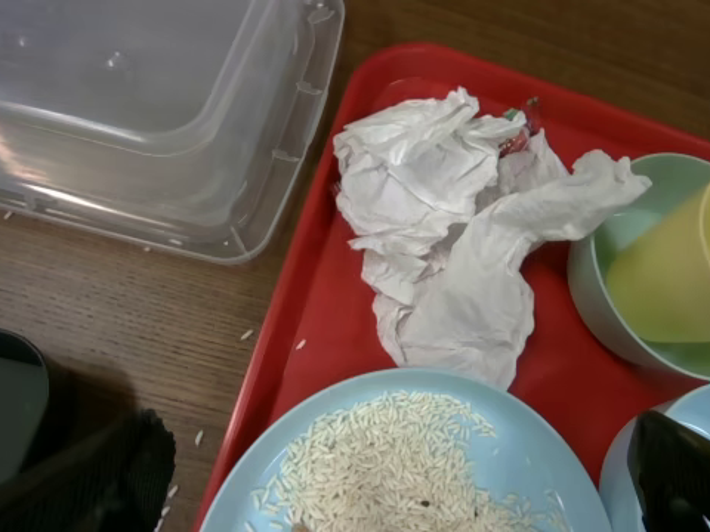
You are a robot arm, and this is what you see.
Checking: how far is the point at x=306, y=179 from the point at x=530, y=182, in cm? It's about 12.7 centimetres.
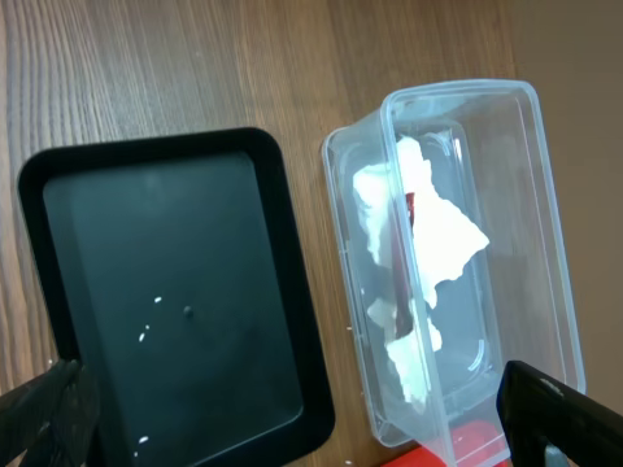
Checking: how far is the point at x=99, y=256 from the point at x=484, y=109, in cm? It's about 39.6 centimetres.
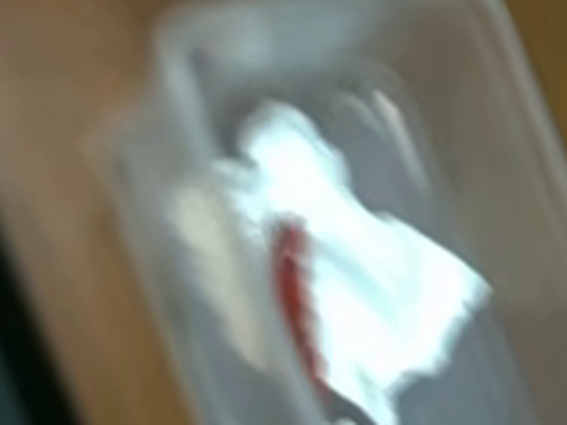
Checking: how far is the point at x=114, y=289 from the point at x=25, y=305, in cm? It's about 4.7 centimetres.
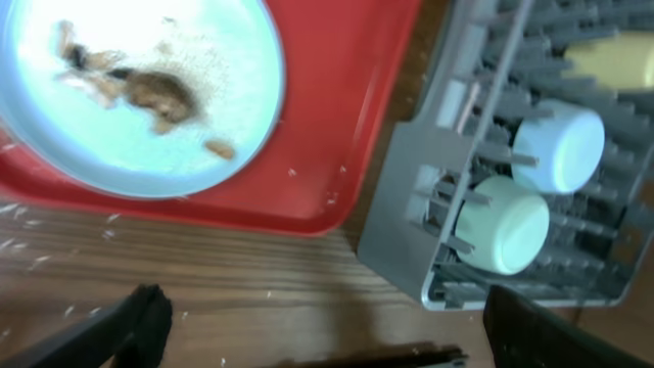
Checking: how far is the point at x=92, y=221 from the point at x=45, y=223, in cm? It's about 2.9 centimetres.
